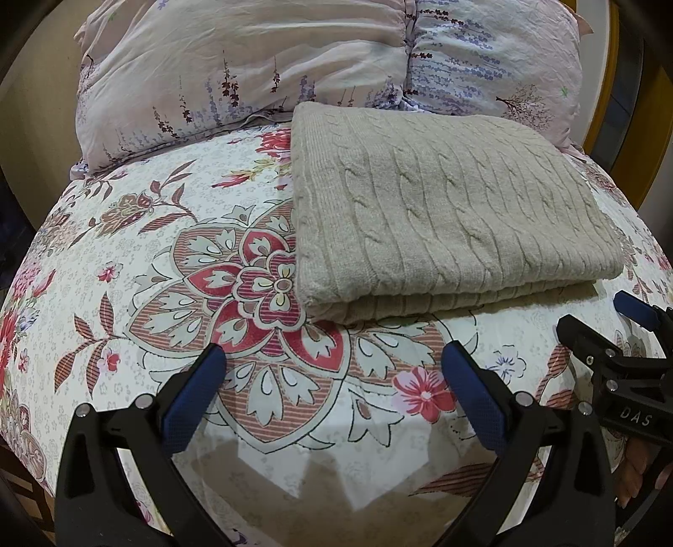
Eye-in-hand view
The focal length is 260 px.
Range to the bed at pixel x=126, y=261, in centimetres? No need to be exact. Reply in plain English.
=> In camera coordinates, the bed at pixel x=126, y=261 has a depth of 15cm.
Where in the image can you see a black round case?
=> I can't find the black round case in this picture.
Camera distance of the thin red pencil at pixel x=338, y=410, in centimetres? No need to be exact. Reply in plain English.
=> This image doesn't seem to have a thin red pencil in it.
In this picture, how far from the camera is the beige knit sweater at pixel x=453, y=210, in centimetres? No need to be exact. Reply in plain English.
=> In this image, the depth of the beige knit sweater at pixel x=453, y=210 is roughly 12cm.
